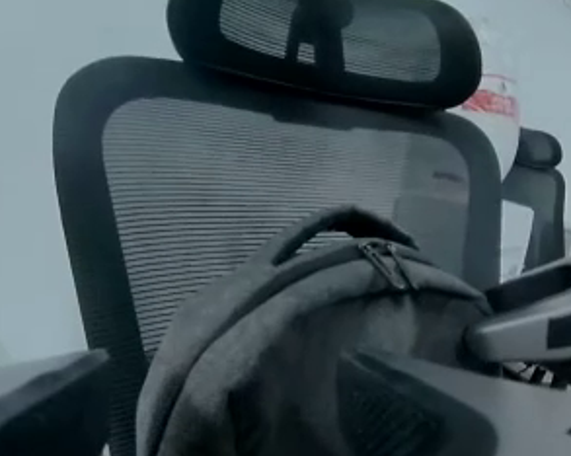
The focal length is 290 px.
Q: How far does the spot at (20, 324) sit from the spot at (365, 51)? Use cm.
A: 62
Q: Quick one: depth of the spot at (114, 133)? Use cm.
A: 21
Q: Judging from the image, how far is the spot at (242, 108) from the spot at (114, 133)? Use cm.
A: 12
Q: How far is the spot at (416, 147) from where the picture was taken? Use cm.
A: 35
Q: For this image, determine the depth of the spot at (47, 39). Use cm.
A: 38
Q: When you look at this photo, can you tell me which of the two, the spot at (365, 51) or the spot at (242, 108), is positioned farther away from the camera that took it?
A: spot at (365, 51)
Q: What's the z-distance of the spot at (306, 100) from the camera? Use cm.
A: 30
